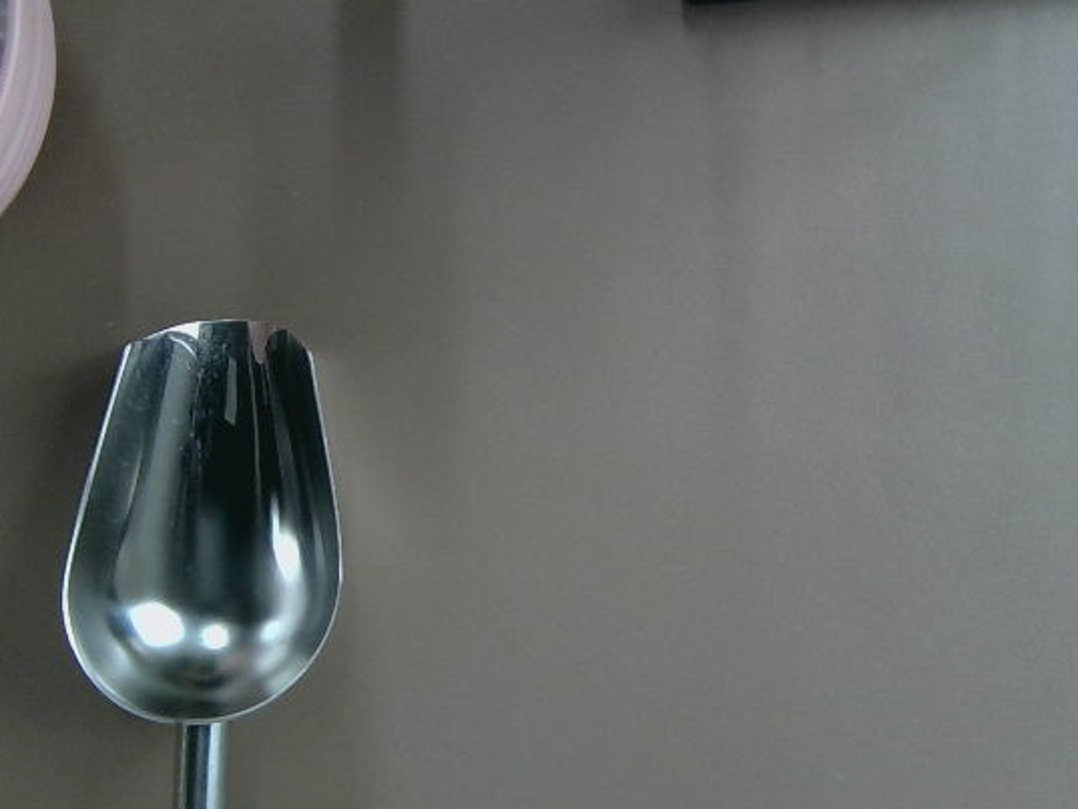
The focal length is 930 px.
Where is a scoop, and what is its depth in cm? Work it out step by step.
Position in the image: (203, 561)
Edges: (69, 562), (332, 618)
Size in pixels = √((332 - 69)² + (618 - 562)²) = 269 px
Actual size ≈ 9.6 cm
Depth = focal length · actual size / size in pixels = 930 · 9.6 / 269 = 33.2 cm
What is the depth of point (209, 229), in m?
0.37
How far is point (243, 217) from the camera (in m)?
0.37
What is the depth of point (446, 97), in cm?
37.5
